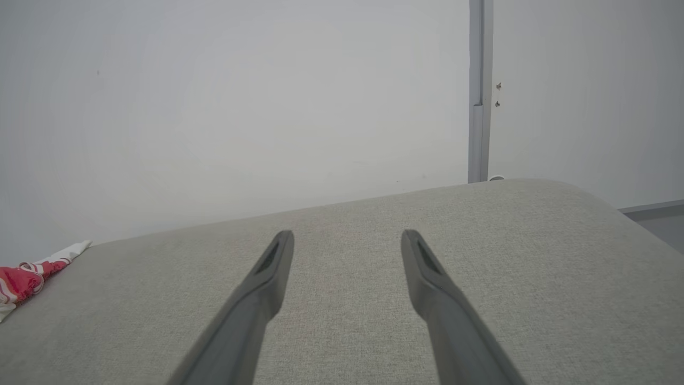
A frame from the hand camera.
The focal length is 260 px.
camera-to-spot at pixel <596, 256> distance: 27.7 cm
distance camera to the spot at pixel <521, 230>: 33.2 cm
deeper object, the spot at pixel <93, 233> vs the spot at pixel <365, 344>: the spot at pixel <93, 233>
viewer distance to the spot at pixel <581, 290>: 24.4 cm
